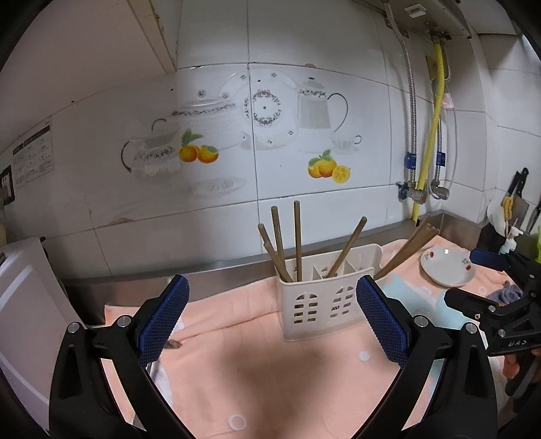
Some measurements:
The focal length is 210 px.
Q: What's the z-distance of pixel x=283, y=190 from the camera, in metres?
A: roughly 0.378 metres
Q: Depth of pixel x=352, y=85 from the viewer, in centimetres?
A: roughly 34.3 centimetres
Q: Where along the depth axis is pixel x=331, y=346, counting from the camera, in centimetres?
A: roughly 30.2 centimetres
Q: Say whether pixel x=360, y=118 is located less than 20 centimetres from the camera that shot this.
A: no
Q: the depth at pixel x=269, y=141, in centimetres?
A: roughly 34.1 centimetres
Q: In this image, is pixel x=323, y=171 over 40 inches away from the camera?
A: no
